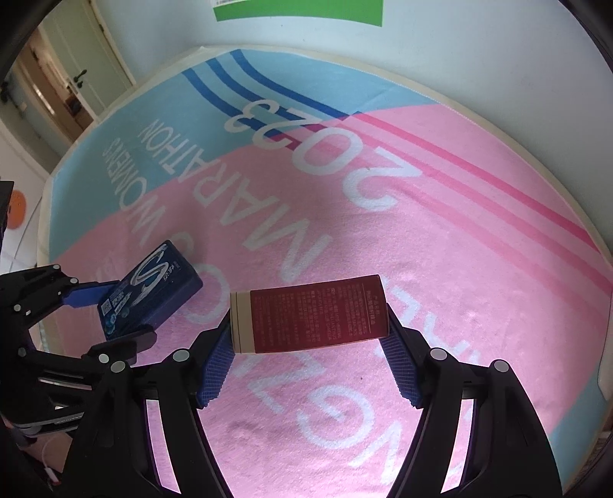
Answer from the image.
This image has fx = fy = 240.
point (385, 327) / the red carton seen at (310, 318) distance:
0.032m
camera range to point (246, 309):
0.098m
